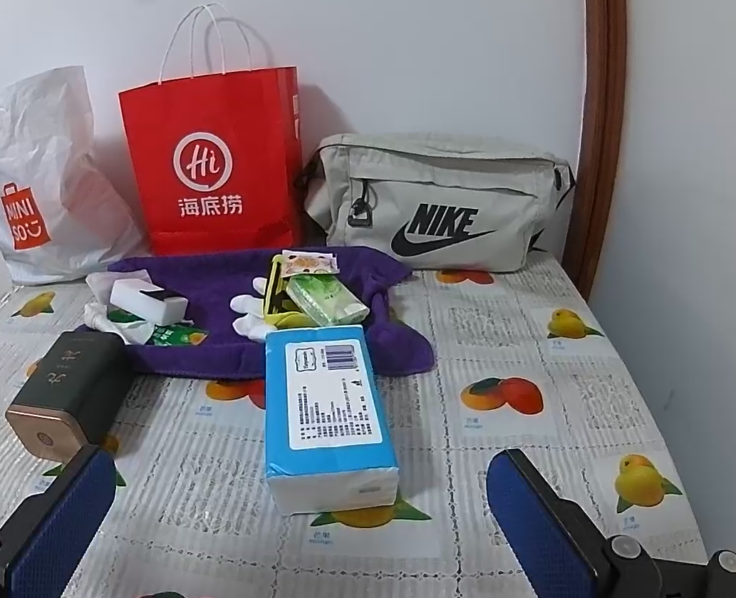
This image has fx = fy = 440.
nearer to lens (the surface at (138, 391) / the surface at (263, 534)) = The surface at (263, 534)
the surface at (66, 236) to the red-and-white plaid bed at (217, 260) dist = Red-and-white plaid bed not visible
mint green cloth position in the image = Not in this picture
depth to the white Miniso bag = 46 cm
the surface at (208, 155) or the surface at (554, 463) in front = The surface at (554, 463)
distance camera to the purple towel at (222, 356) = 40 cm
distance from camera to the red paper bag = 55 cm
